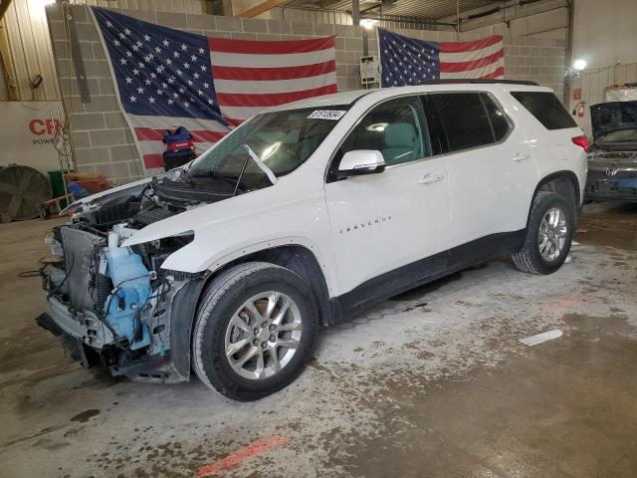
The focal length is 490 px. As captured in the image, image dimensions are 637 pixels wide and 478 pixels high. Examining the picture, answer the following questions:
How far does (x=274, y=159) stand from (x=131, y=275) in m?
1.14

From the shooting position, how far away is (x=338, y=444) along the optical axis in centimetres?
240

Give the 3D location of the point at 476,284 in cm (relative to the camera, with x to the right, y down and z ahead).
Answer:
(146, 42, 452)

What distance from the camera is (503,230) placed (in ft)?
13.3

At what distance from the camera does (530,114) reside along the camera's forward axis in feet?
13.9

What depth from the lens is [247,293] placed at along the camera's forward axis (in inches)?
103

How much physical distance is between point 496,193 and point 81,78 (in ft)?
18.8

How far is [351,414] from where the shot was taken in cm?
263

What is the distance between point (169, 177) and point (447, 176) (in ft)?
6.95

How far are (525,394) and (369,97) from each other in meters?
2.10

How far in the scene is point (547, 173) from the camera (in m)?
4.26

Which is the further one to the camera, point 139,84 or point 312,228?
point 139,84

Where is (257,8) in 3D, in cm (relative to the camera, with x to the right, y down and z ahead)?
(-120, -451, 952)

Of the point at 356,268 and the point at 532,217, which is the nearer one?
the point at 356,268

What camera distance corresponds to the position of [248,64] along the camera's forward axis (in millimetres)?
7922

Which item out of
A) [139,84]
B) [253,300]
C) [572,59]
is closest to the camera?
[253,300]

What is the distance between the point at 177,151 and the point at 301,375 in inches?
191

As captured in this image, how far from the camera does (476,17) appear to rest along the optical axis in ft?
59.1

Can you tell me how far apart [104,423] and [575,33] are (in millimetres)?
16190

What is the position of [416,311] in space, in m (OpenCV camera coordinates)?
(0.80, 0.59, 3.96)

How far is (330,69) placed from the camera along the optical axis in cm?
883

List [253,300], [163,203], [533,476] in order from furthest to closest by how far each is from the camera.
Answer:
[163,203]
[253,300]
[533,476]

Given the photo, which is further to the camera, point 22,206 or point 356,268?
point 22,206
